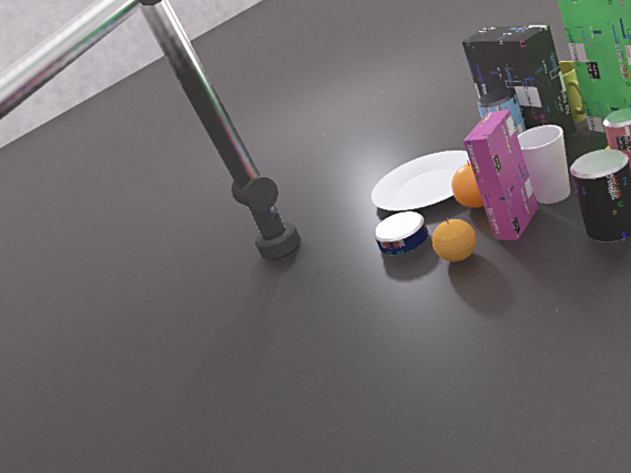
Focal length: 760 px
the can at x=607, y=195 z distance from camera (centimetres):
99.6
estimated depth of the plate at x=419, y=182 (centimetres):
142.0
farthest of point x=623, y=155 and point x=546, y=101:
point x=546, y=101
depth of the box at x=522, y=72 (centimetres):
129.0
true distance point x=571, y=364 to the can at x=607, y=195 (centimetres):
25.6
